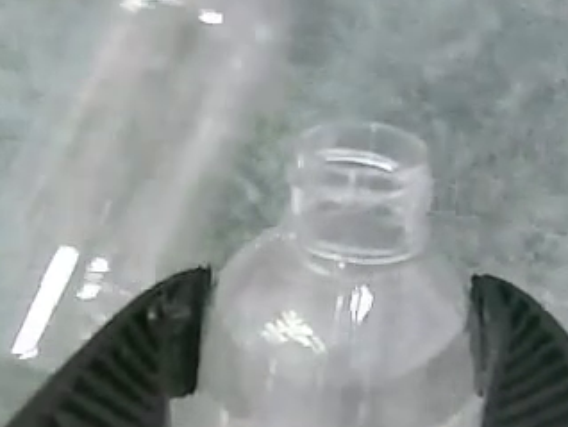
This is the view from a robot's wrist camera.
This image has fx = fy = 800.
Looking at point x=492, y=426 and point x=122, y=167, the camera sits closer to point x=492, y=426.
Of point x=504, y=59 and point x=526, y=374, the one sitting further away is point x=504, y=59.
The segment joining point x=436, y=192 and point x=492, y=426 has a length of 126 millimeters.
